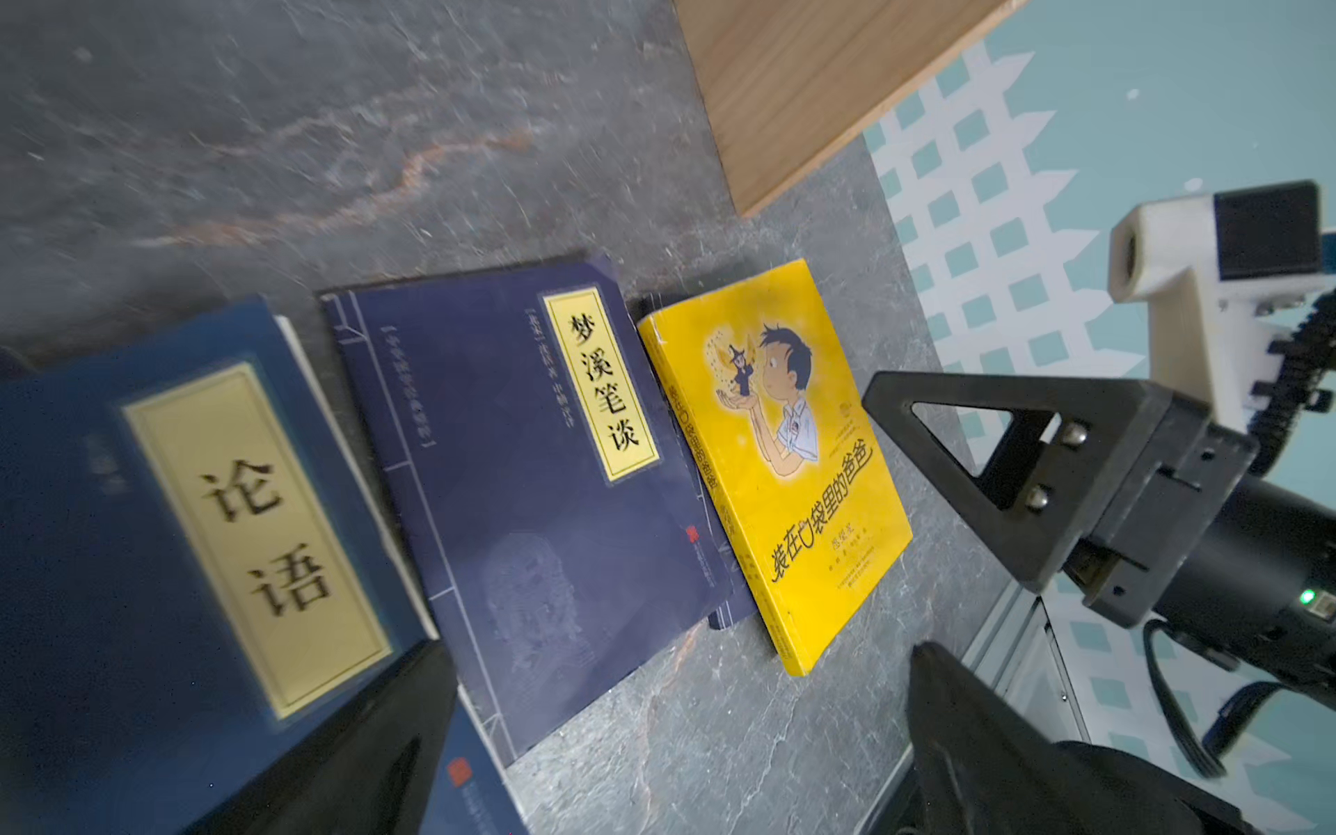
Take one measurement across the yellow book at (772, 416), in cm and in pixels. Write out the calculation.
Real span ≈ 20.8 cm
Edge pixels: (719, 289), (856, 612)
Span in the image = √((856 - 719)² + (612 - 289)²) = 351 px
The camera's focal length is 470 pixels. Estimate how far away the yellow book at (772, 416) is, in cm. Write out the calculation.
Distance from the camera = focal length × real span / span in the image = 470 × 20.8 / 351 = 27.9 cm
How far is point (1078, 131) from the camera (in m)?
0.454
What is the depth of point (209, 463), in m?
0.132
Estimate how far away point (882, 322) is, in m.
0.473
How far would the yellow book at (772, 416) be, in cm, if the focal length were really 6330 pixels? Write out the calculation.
Distance from the camera = focal length × real span / span in the image = 6330 × 20.8 / 351 = 375.1 cm
